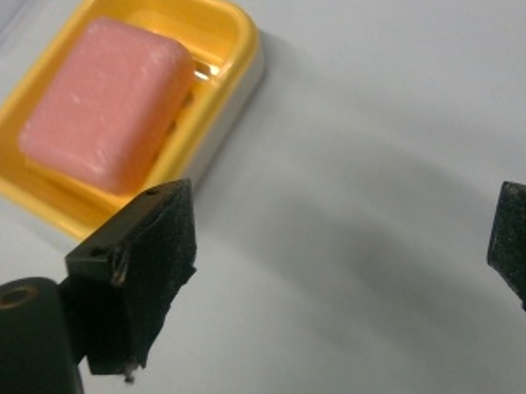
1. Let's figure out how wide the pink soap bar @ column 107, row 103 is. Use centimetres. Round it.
6 cm
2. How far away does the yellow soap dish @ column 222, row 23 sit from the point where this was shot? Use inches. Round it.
7 in
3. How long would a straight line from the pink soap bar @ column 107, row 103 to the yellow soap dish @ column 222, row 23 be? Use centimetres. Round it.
7 cm
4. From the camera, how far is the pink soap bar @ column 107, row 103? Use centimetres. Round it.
17 cm
